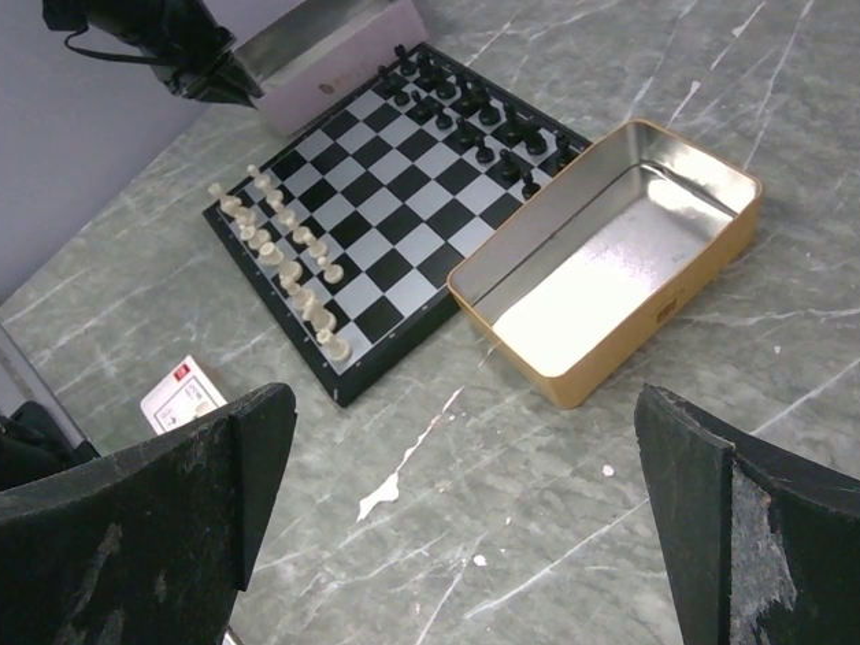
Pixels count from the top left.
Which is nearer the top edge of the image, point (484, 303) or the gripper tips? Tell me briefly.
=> Point (484, 303) is closer to the top edge than the gripper tips.
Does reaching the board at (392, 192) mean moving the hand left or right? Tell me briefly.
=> Measured against the claw, the board lies left.
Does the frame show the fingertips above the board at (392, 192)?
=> No.
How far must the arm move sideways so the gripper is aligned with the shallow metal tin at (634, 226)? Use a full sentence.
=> Relative to the jaws, the side-to-side position of the shallow metal tin is 115 mm to the right.
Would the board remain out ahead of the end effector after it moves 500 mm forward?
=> no
